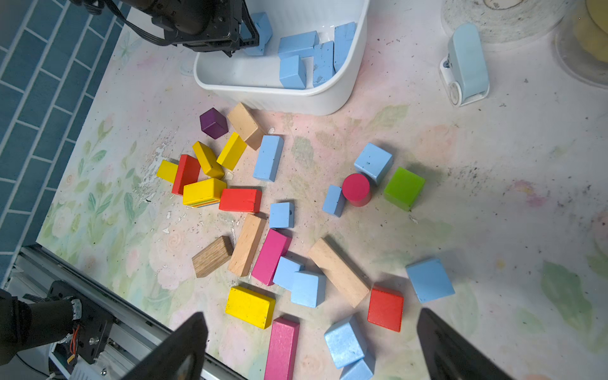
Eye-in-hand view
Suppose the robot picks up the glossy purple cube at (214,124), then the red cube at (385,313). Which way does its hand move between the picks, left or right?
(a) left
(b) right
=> b
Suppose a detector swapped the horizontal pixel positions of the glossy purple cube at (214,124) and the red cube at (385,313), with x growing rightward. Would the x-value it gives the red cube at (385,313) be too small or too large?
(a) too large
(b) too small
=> b
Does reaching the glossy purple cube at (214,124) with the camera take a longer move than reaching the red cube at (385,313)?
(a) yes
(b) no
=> a
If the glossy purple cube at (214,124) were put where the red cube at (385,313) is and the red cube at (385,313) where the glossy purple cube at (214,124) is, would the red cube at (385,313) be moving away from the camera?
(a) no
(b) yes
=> b
